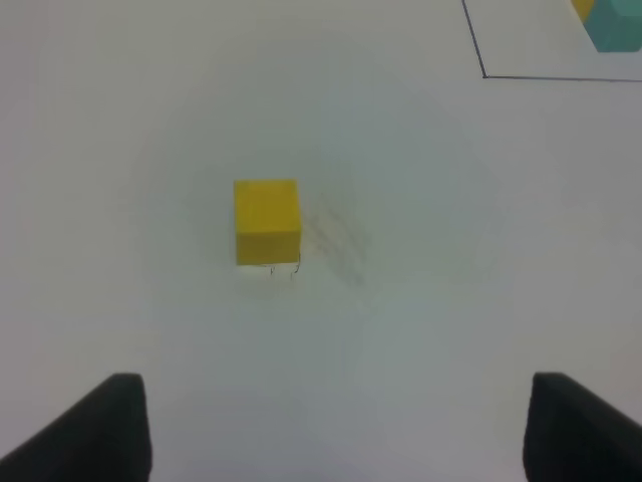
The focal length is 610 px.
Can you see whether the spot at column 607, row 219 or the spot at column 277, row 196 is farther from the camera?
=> spot at column 607, row 219
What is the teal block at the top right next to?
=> Something yellow, only partly in view
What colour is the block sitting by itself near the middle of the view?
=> Yellow
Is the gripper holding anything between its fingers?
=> No, there is nothing held between the gripper's fingers.
